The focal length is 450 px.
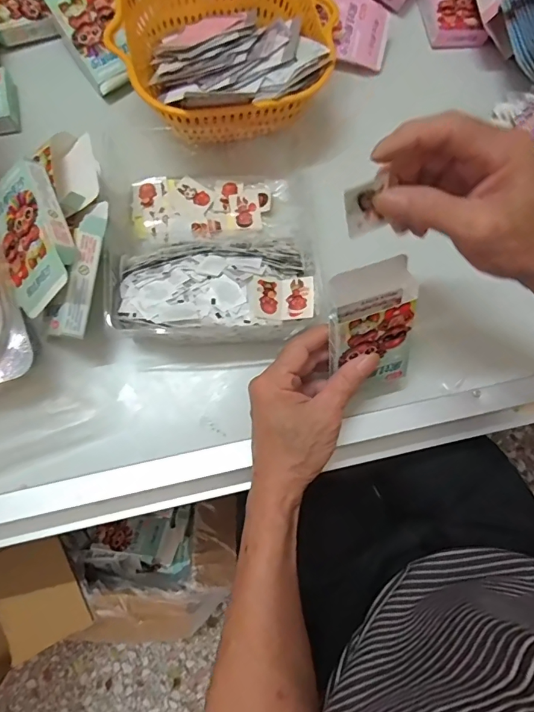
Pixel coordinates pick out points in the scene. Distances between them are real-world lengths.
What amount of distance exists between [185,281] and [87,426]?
16.7cm

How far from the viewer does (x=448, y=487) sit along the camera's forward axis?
520 mm

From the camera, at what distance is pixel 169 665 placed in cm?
95.6

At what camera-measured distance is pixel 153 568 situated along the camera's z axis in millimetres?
822

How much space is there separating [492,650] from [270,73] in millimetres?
490

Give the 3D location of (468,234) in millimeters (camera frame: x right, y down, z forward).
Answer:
(122, -74, 272)

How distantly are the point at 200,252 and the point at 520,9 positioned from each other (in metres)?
0.453

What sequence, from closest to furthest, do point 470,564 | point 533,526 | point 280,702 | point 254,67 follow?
point 280,702 < point 470,564 < point 254,67 < point 533,526

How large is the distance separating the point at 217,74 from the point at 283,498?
401 millimetres

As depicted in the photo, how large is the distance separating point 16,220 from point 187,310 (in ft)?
0.517

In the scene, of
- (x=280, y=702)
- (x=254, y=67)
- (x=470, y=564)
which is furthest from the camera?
(x=254, y=67)

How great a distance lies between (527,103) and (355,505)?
0.497 meters

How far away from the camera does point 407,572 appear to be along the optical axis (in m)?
0.388

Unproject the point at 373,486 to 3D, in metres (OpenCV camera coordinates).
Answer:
(0.129, 0.157, 0.541)

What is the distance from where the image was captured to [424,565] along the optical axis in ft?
1.285

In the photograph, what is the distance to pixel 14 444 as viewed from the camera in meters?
0.409

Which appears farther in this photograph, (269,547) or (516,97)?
(516,97)

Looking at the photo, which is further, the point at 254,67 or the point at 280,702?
the point at 254,67

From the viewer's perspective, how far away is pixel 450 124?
25.0cm

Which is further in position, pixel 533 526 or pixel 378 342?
pixel 533 526

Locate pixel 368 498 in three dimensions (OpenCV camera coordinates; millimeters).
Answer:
(121, 169, 533)

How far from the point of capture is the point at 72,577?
72.4 cm

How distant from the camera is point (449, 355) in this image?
44.8 centimetres
